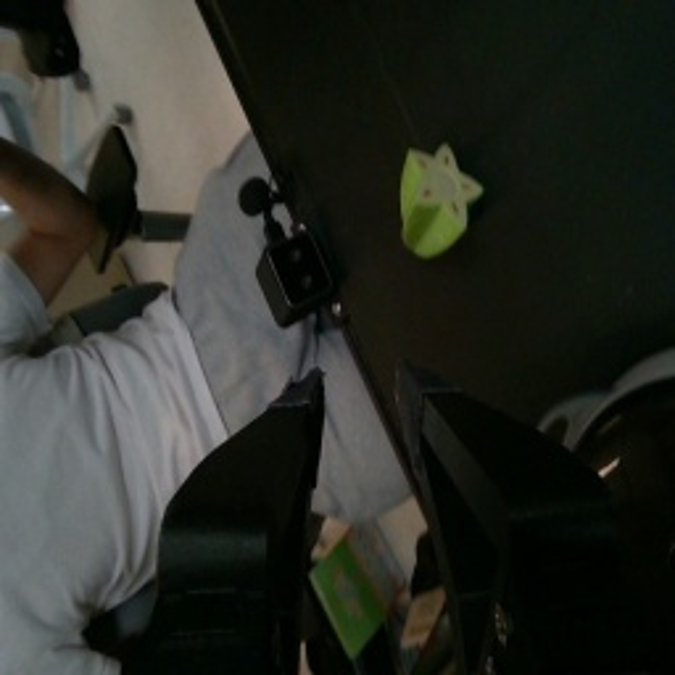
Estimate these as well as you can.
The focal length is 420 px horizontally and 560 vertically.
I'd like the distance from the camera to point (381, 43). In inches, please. 11 in
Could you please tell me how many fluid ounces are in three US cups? Three US cups contain 24 US fluid ounces.
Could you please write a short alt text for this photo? A gripper's black jaws reach over the edge of a dark table holding a green star-shaped object, with a seated person in a light shirt beside it.
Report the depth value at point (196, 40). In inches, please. 51 in
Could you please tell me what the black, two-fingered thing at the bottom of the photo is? It is a gripper, with its two black jaws held apart.
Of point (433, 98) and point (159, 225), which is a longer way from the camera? point (159, 225)
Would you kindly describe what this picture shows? The picture, seen from a gripper's camera, shows a dark tabletop with a bright green star-shaped item on it, a small black boxy device at the table's edge, and a person in a light top and grey legwear sitting alongside.
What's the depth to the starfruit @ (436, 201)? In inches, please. 9 in
